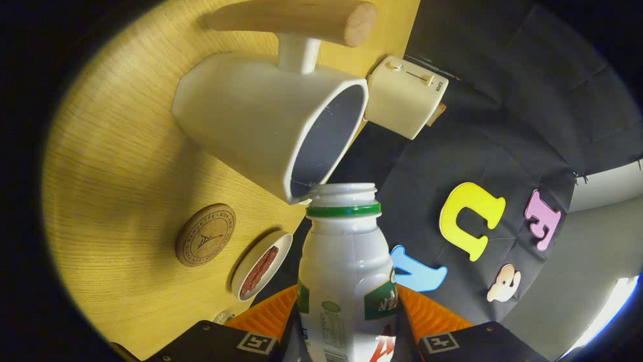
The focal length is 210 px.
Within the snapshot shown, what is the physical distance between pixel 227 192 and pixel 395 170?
0.67 m

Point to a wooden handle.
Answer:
(295, 17)

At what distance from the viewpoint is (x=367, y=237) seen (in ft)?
0.31

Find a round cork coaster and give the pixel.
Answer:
(205, 234)

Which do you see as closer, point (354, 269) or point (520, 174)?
point (354, 269)

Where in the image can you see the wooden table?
(121, 175)

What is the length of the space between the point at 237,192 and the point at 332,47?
0.24 m

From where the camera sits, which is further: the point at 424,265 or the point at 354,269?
the point at 424,265

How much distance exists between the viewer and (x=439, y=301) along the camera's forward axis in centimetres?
65.2

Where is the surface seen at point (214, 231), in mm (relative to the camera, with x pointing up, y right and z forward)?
(-58, -117, 201)

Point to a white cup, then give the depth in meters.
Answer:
[256,120], 0.064 meters

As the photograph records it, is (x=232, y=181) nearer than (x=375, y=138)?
Yes

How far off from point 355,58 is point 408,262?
2.531 ft

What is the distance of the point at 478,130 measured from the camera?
0.75 metres

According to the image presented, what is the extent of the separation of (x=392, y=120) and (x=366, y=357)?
561 millimetres

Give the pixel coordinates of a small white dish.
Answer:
(261, 265)

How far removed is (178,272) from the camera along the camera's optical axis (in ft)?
0.59

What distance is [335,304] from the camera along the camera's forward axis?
84 mm

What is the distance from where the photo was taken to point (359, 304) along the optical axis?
8.3 centimetres

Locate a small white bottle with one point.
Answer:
(346, 284)

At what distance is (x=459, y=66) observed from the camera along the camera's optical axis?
709 millimetres

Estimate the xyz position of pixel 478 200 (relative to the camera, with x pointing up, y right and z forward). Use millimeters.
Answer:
(-75, 656, 710)

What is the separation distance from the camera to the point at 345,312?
0.08 m
